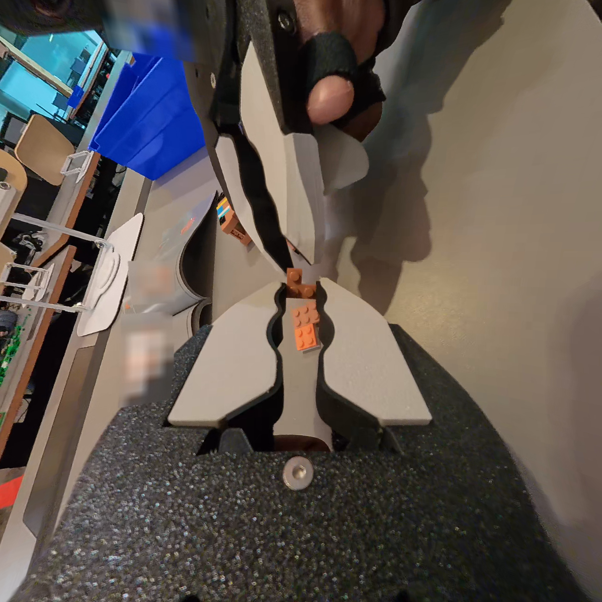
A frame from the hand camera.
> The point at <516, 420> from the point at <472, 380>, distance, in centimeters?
2.2 centimeters.
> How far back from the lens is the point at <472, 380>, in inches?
5.0 inches.
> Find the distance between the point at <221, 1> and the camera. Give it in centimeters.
10.3 centimeters.
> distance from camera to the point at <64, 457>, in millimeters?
362 millimeters.
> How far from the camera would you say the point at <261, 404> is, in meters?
0.068 meters.
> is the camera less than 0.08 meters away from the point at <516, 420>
No.
